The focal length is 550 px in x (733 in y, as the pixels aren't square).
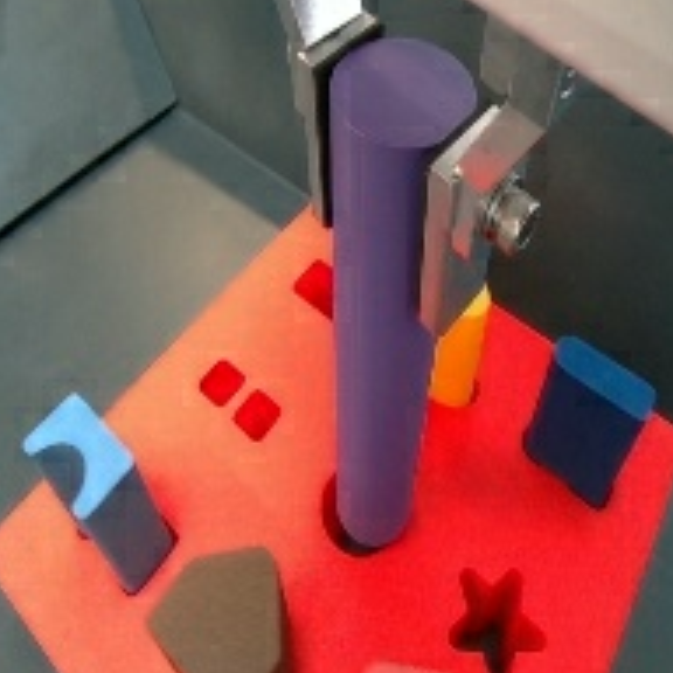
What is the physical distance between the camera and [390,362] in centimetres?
16.2

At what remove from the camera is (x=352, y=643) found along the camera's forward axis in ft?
0.696

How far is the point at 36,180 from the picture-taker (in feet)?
1.404

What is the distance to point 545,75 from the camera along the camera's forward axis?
0.105 m

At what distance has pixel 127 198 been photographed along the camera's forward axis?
434mm

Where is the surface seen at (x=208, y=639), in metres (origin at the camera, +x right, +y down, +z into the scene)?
(-0.039, 0.069, 0.167)

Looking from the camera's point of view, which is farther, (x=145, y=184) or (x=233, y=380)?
(x=145, y=184)

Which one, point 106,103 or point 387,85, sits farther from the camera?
point 106,103

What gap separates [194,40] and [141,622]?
0.358 meters

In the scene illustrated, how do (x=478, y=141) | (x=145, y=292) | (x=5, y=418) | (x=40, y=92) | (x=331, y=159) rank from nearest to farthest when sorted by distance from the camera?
(x=478, y=141) → (x=331, y=159) → (x=5, y=418) → (x=145, y=292) → (x=40, y=92)

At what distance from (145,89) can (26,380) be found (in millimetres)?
222

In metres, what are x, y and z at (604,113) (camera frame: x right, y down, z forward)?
(0.137, -0.085, 0.272)

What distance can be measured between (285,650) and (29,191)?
364 mm

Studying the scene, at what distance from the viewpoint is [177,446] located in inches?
10.24

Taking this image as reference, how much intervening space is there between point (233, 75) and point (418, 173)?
357 mm

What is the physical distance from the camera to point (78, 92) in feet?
1.478

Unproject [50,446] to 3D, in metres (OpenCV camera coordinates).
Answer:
(-0.104, 0.030, 0.205)

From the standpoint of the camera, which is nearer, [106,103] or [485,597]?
[485,597]

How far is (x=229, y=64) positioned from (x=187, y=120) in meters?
0.067

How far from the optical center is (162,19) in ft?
1.549

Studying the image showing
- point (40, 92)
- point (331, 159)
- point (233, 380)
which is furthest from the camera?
point (40, 92)

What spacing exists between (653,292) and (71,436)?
0.280 metres

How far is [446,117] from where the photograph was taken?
123 millimetres
